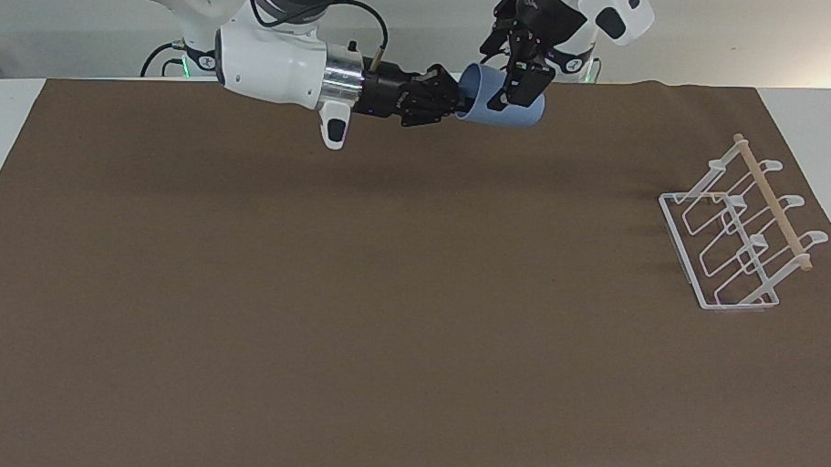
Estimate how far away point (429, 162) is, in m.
1.115
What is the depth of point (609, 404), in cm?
85.0
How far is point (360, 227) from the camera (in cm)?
102.7
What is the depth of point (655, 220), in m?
1.044
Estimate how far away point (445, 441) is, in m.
0.814
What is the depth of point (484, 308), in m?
0.940
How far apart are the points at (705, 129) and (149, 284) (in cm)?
113.3
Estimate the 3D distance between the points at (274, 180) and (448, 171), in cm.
34.0
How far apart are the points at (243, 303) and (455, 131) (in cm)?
54.5
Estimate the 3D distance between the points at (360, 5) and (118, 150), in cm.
98.6
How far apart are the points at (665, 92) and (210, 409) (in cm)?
110.3
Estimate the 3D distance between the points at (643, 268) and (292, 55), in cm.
70.9
